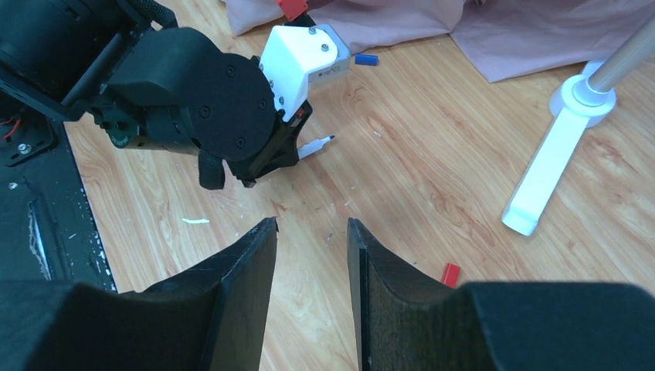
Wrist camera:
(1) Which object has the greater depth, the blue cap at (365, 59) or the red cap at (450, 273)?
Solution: That would be the blue cap.
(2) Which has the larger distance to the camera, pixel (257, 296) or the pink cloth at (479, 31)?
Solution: My answer is the pink cloth at (479, 31).
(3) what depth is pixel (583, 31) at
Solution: Looks like 39.5 centimeters.
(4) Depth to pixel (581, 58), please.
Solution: Roughly 39.1 centimeters.
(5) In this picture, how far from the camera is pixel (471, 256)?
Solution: That's 34.7 centimeters.
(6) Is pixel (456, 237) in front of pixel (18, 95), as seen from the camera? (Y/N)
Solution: N.
